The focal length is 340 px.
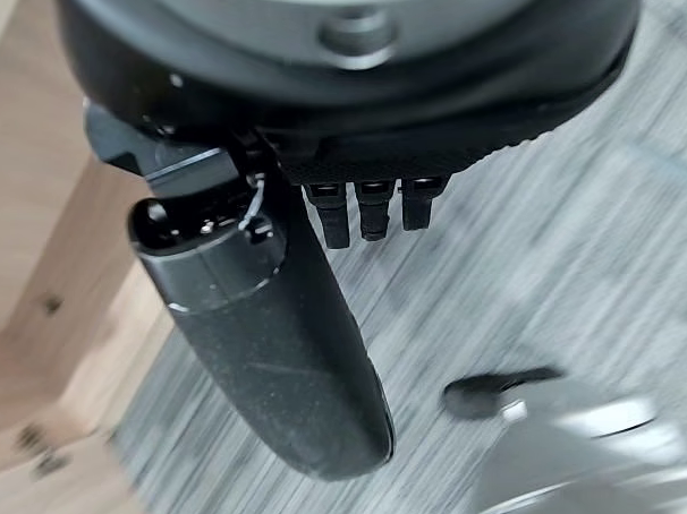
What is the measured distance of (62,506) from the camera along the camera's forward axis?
0.549 metres

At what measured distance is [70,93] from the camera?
0.576 metres

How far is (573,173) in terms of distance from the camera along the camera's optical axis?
0.545 metres

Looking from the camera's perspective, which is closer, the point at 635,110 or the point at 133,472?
the point at 635,110

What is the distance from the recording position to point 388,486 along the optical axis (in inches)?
22.62

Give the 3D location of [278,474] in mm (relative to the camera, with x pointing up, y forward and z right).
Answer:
(-402, 618, -121)

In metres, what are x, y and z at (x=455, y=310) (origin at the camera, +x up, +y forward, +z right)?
(-0.089, 0.570, 0.184)

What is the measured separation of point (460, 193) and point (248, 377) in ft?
1.875

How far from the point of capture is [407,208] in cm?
15.0

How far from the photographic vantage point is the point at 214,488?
0.639 metres

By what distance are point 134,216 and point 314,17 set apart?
0.154 ft

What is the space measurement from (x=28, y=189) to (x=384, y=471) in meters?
0.800

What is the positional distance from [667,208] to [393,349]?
455 millimetres

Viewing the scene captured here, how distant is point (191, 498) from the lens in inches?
25.49

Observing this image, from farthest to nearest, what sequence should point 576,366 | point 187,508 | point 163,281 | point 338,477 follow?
point 187,508, point 576,366, point 338,477, point 163,281

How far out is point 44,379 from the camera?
65.8cm

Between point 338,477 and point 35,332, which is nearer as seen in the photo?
point 338,477

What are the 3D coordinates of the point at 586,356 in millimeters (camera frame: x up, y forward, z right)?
(-149, 519, 364)

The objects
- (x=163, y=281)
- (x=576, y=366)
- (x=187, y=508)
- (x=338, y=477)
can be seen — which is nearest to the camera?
(x=163, y=281)

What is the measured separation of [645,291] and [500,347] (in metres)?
0.217

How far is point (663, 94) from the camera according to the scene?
1.713 feet

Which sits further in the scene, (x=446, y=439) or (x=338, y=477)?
(x=446, y=439)

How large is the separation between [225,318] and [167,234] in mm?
19
